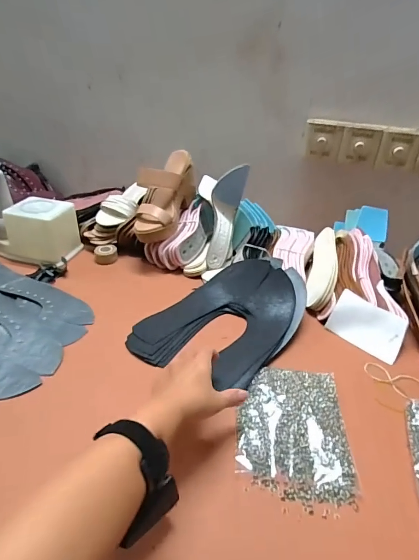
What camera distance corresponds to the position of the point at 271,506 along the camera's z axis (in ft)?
1.31

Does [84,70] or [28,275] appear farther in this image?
[84,70]

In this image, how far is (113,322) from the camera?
0.63 metres

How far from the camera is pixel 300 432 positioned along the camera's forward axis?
1.501ft

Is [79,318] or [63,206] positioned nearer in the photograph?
[79,318]

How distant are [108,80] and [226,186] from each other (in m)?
0.57

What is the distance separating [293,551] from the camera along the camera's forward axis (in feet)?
1.25

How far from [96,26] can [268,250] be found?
80.9 centimetres

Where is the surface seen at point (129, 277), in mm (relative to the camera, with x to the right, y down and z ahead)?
(-166, -6, 753)

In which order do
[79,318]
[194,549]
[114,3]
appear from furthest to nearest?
[114,3]
[79,318]
[194,549]

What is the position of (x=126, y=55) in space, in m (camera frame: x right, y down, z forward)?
(-0.232, -0.625, 1.014)

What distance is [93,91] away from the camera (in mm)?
1052

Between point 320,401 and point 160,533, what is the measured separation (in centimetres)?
25.9

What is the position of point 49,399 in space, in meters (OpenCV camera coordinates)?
(-0.215, 0.160, 0.487)

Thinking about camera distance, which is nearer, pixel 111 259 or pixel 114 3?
pixel 111 259

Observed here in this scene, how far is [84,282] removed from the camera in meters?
0.74

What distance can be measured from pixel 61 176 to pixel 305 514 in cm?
112.4

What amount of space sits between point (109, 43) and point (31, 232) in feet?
2.14

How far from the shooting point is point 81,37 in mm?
1002

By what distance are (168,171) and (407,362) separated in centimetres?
58.4

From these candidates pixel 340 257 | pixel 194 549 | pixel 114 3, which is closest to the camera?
pixel 194 549

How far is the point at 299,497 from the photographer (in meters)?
0.40

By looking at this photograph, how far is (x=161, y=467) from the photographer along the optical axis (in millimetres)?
320
